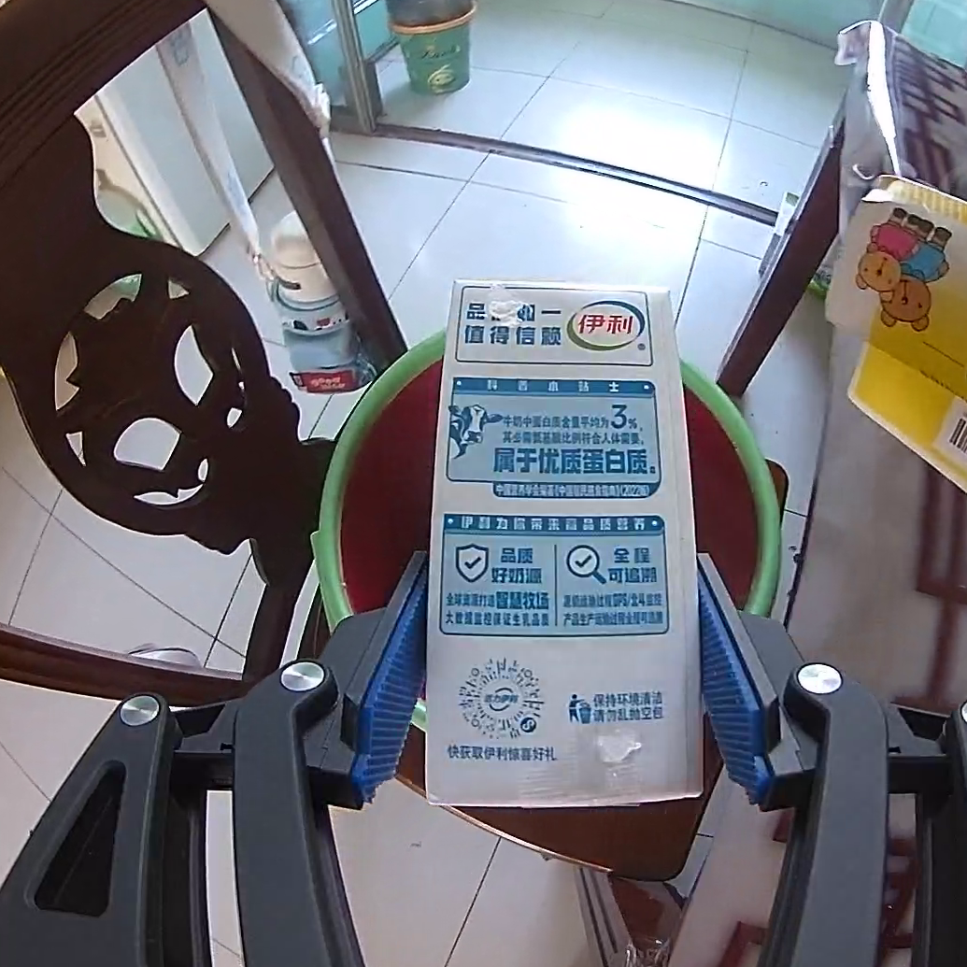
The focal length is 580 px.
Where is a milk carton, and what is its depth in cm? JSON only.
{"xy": [563, 668], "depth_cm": 9.5}
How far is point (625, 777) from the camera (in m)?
0.088
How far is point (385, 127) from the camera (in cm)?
145.9
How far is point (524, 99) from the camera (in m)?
1.529
